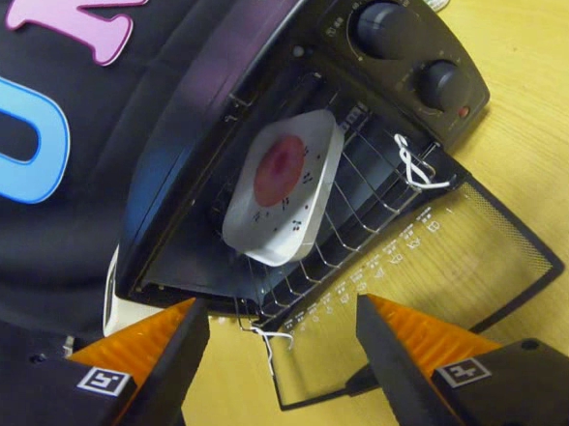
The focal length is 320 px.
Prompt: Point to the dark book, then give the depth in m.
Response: I can't tell, because I don't see any dark book.

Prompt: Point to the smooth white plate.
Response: <288, 199>

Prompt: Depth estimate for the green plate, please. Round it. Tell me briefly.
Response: I can't tell, because I don't see any green plate.

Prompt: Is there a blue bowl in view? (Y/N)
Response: N

